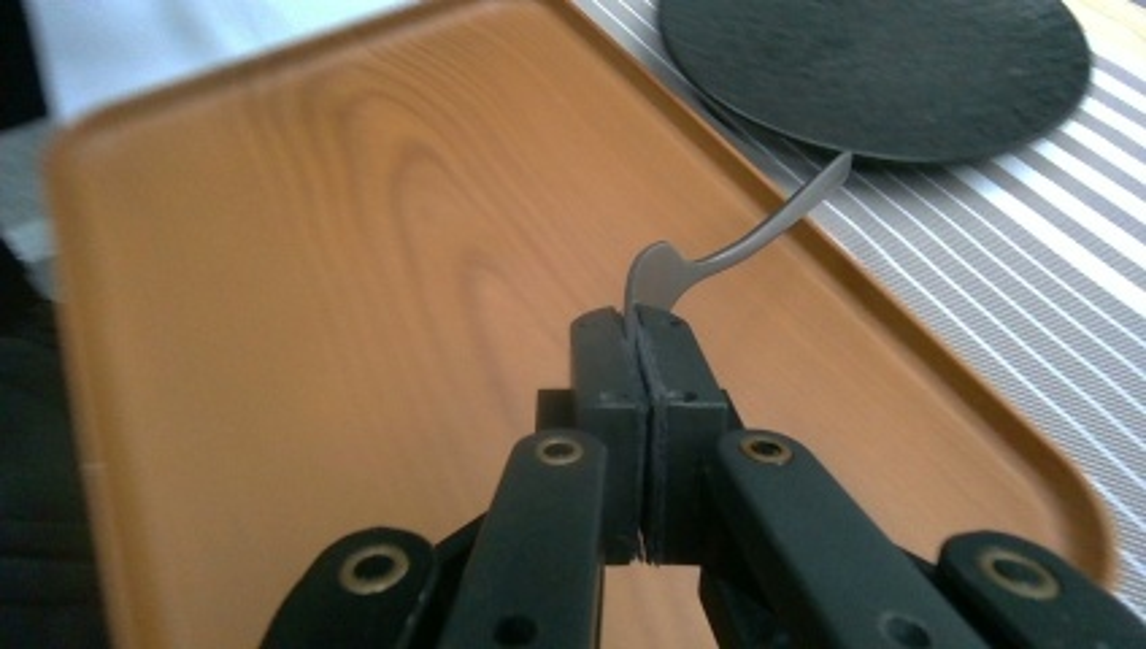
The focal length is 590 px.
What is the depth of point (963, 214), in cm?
25.1
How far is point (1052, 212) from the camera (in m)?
0.251
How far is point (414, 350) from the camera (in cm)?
21.7
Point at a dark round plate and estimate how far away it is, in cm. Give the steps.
Location: (877, 68)
Edge pixels: (693, 81), (1087, 81)
Size in pixels = 1087 − 693 = 394 px
Real size ≈ 18.2 cm
Depth = focal length × real size ÷ size in pixels = 590 × 18.2 ÷ 394 = 27.3 cm
